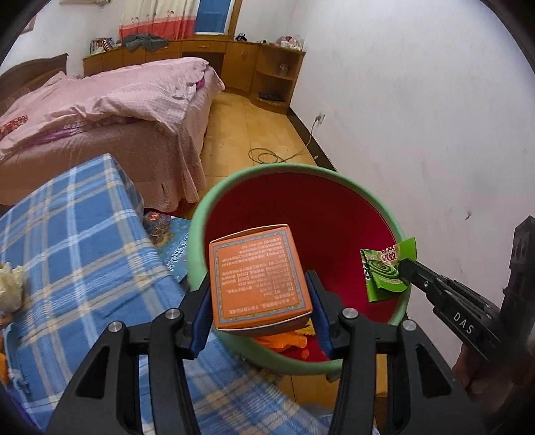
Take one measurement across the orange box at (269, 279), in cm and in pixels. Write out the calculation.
Real size ≈ 4.4 cm
Opposite edges: (210, 289), (304, 274)
Apparent size = sqrt((304 - 210)^2 + (289 - 274)^2) = 95 px
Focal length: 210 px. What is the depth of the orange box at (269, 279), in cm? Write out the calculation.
Distance = focal length * real size / apparent size = 210 * 4.4 / 95 = 9.7 cm
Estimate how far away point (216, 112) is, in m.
1.861
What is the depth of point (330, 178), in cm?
26.7
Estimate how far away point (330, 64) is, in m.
1.177
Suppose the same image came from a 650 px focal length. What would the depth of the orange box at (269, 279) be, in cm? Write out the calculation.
Distance = focal length * real size / apparent size = 650 * 4.4 / 95 = 30.1 cm
